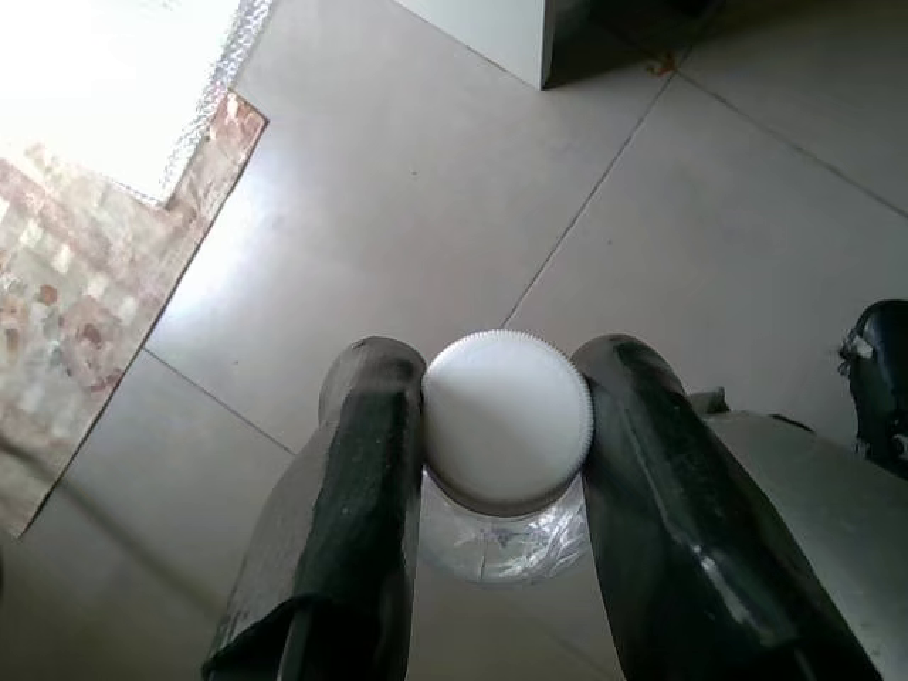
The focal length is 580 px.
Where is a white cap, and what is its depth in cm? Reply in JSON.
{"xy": [508, 407], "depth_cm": 8.5}
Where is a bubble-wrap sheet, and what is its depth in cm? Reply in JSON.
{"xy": [118, 84], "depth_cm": 65.8}
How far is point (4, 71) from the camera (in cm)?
67.5
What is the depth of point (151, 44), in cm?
64.6
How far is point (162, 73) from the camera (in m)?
0.650
